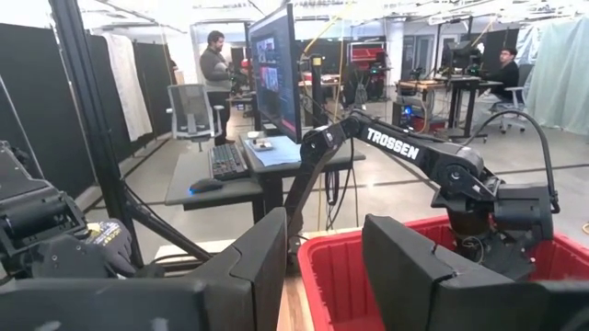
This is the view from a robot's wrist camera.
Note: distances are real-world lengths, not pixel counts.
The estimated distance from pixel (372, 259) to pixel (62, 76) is 388 centimetres.
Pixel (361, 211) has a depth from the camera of 281 centimetres.
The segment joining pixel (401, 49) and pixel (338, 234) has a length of 578 centimetres.
